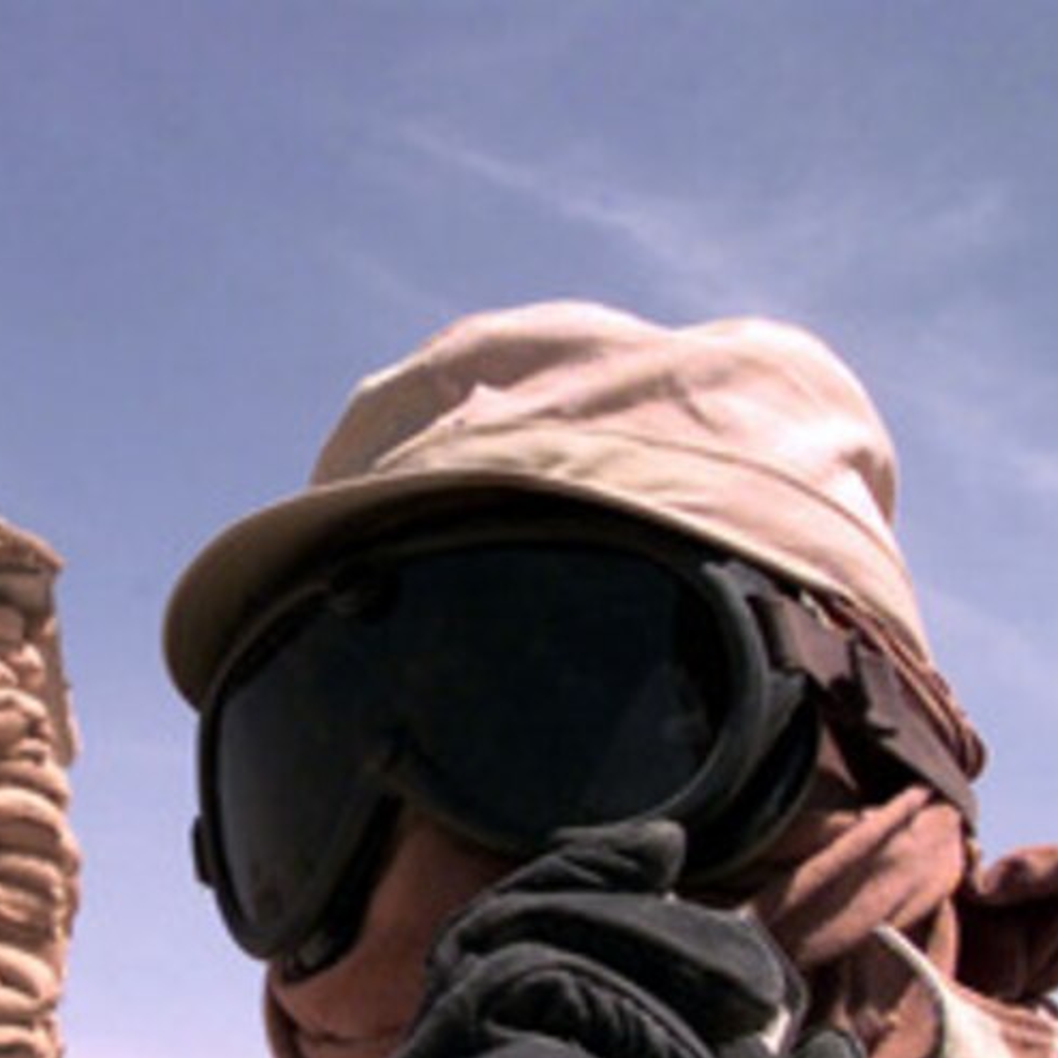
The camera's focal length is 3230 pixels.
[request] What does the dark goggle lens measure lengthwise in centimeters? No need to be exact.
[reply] 18
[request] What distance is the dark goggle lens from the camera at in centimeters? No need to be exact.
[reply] 105
